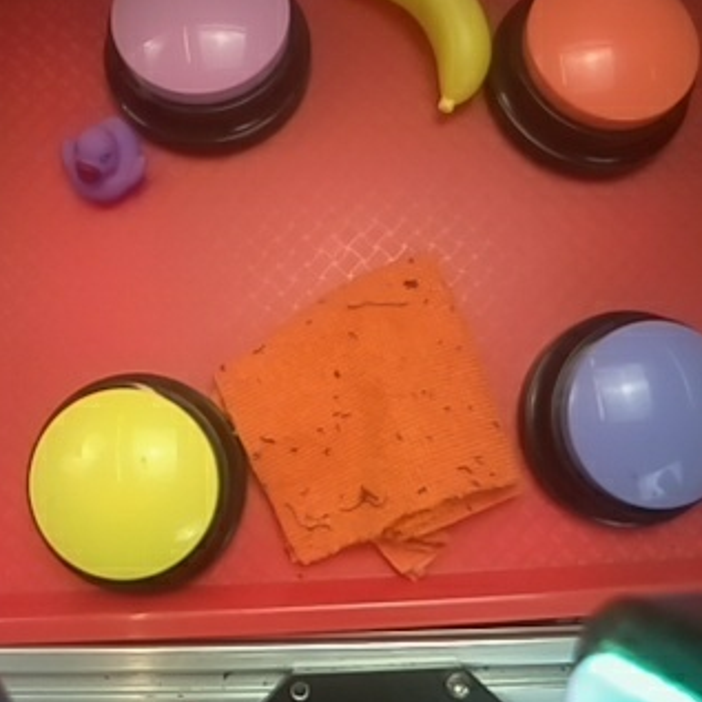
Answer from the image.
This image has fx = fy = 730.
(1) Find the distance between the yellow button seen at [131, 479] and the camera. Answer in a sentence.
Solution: The yellow button seen at [131, 479] lies at roughly 25.5 cm from the camera.
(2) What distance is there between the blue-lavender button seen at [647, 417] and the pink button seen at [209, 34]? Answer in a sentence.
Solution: In the real scene, the blue-lavender button seen at [647, 417] and the pink button seen at [209, 34] are separated by 22.5 cm, point to point.
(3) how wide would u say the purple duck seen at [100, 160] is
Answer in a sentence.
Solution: In reality, the purple duck seen at [100, 160] is 3.4 cm wide.
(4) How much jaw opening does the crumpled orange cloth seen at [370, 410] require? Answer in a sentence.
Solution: Side to side, the width of the crumpled orange cloth seen at [370, 410] is about 9.8 cm.
